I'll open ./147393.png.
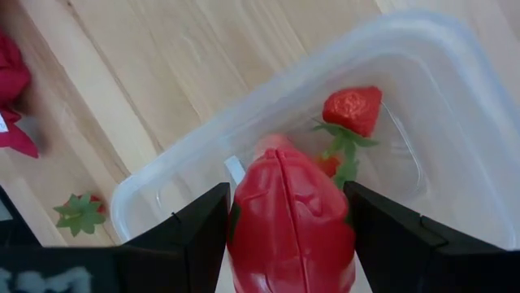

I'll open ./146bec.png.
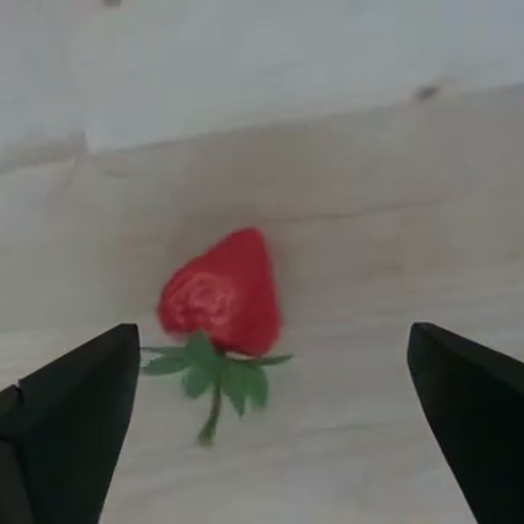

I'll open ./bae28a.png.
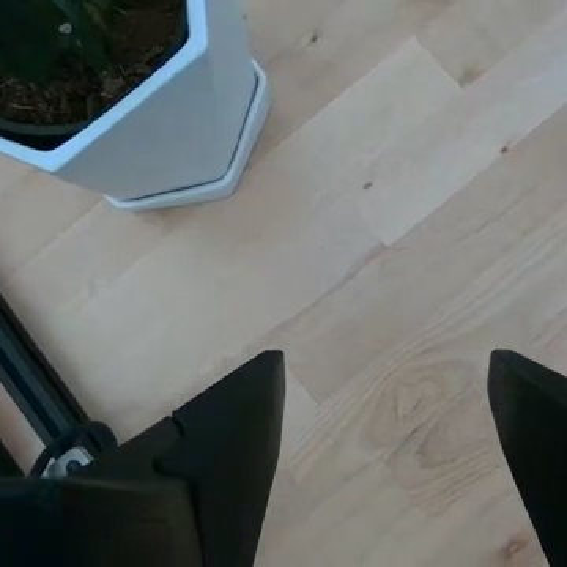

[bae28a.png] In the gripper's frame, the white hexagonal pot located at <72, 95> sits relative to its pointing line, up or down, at 59 millimeters up.
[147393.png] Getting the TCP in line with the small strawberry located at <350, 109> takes 37 millimeters to the right and 26 millimeters up.
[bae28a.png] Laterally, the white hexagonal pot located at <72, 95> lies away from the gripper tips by 119 millimeters to the left.
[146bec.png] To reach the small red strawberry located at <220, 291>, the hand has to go left.
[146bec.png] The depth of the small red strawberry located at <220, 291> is 111 millimeters.
